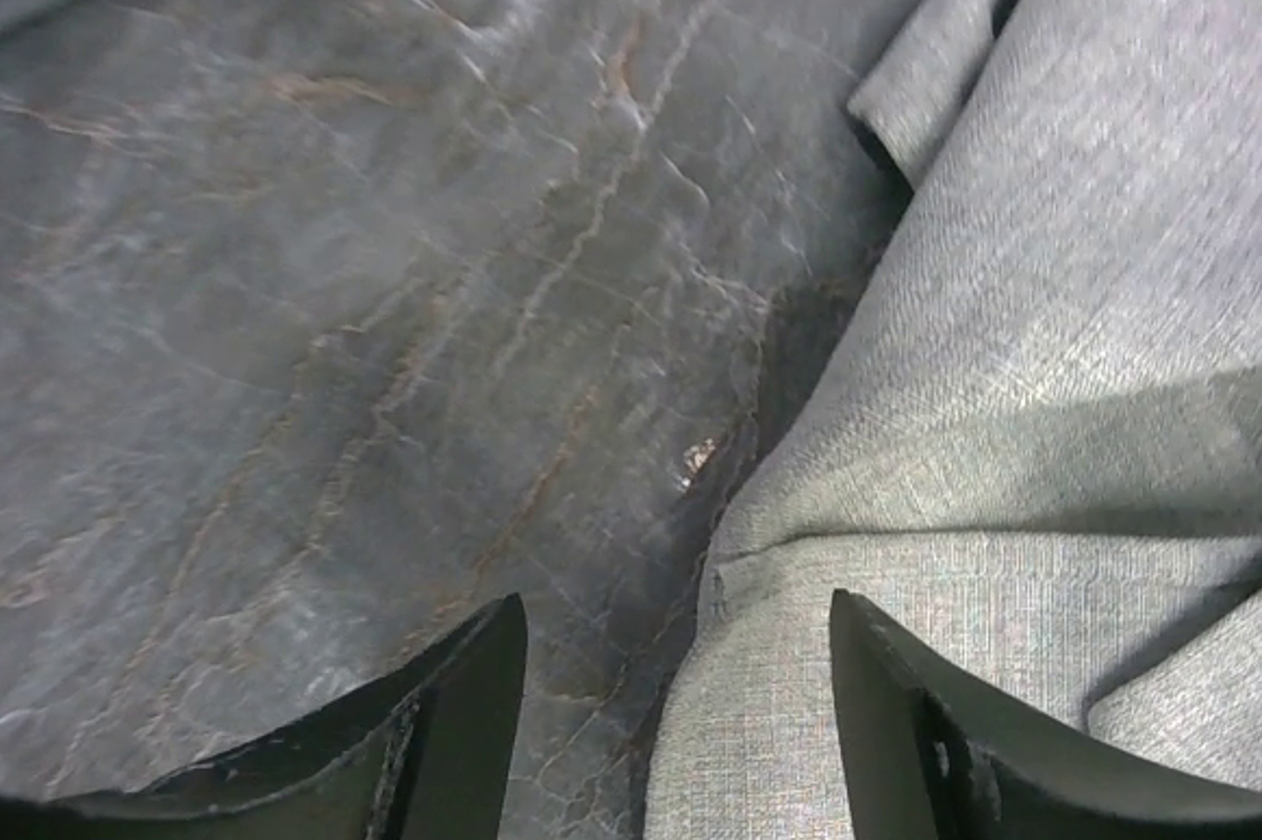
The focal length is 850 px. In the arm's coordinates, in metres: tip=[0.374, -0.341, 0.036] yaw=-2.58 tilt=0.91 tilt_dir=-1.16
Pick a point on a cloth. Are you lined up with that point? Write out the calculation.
Cloth: pixel (1076, 443)
Going straight down, the gripper lands at: (655, 605)
Gap right in the image: about 0.095 m
Gap up in the image: about 0.033 m
Image right, in the arm's axes = (cos(yaw), sin(yaw)) = (cos(-2.58), sin(-2.58)) = (-0.846, -0.533)
Image up, in the arm's axes = (-sin(yaw), cos(yaw)) = (0.533, -0.846)
Move = gap right * image right + gap up * image up = 0.095 * (-0.846, -0.533) + 0.033 * (0.533, -0.846) = (-0.063, -0.079) m
Target = tip + move = (0.374, -0.341) + (-0.063, -0.079) = (0.311, -0.420) m
Length of the move = sqrt((-0.063)^2 + (-0.079)^2) = 0.101 m
Lined up (within 0.02 m)? 0.101 >= 0.02, so no
